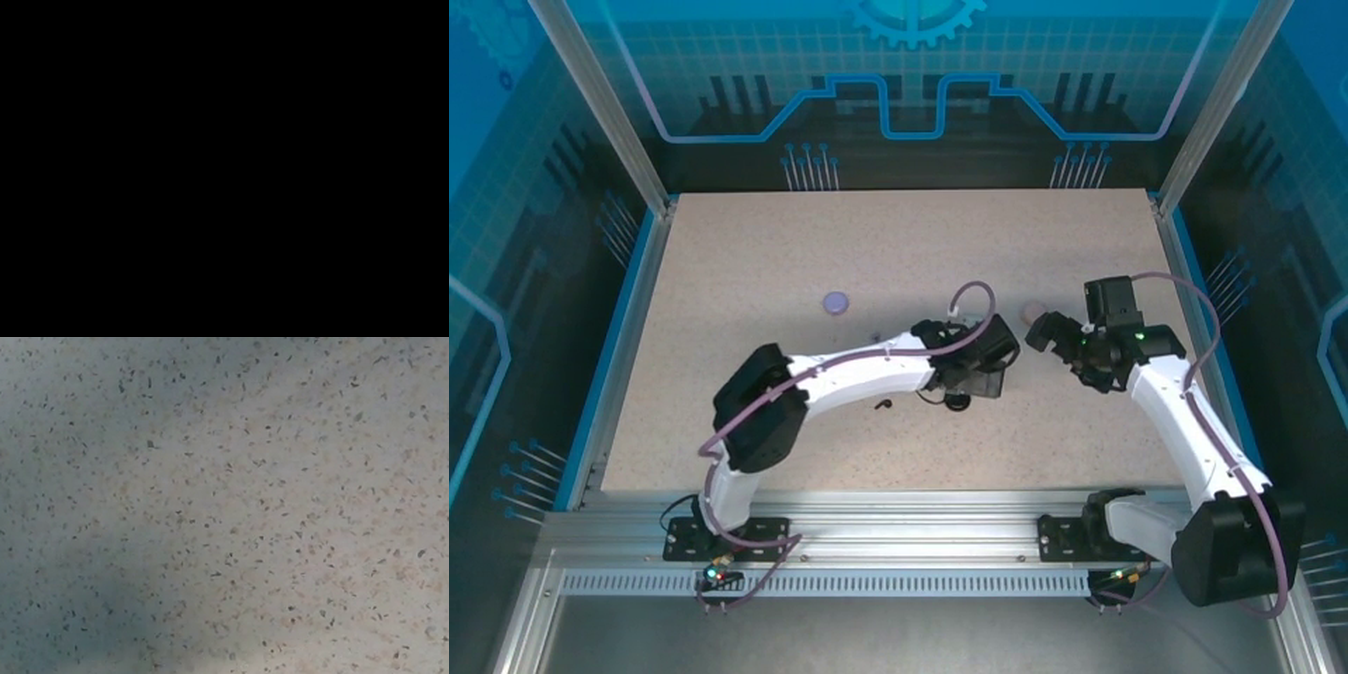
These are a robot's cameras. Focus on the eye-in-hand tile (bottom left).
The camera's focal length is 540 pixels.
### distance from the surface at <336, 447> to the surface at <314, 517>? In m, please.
0.030

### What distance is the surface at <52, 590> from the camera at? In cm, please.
29.1

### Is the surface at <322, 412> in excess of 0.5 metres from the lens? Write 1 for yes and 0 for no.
0

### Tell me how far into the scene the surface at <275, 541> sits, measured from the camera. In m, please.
0.230

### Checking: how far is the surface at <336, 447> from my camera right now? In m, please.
0.215

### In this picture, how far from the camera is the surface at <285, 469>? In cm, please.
22.6

